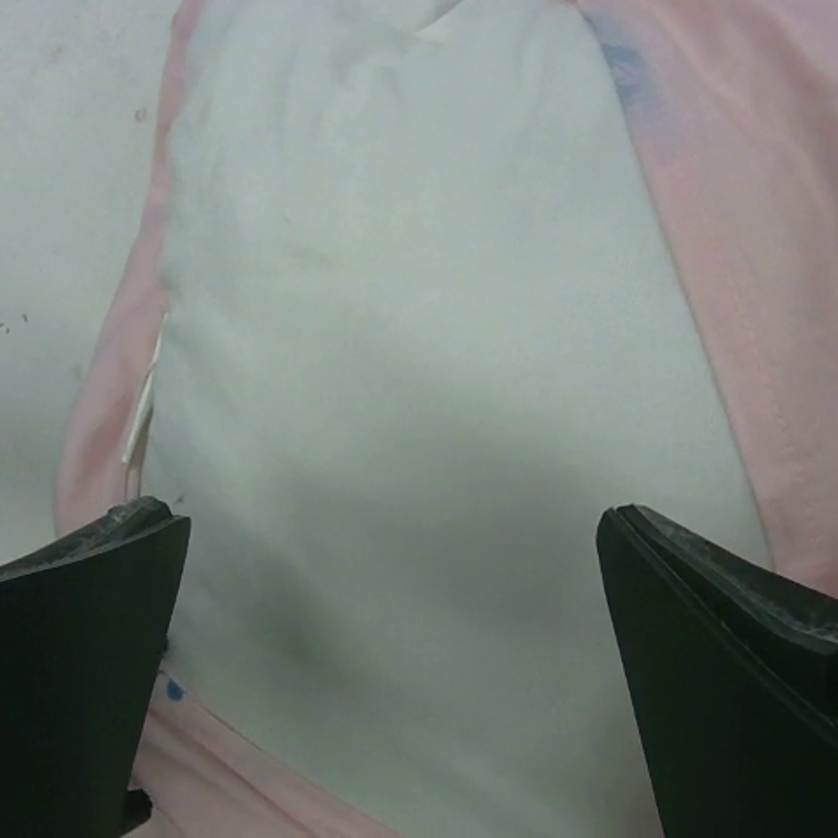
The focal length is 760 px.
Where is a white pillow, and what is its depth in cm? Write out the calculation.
Position in the image: (437, 388)
Endpoints: (154, 419), (725, 419)
Span in the image = 725 − 154 = 571 px
Actual span ≈ 25.0 cm
Depth = focal length × actual span ÷ span in the image = 760 × 25.0 ÷ 571 = 33.3 cm
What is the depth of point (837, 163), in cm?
30.7
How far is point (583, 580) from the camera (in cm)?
31.3
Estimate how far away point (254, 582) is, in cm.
33.4
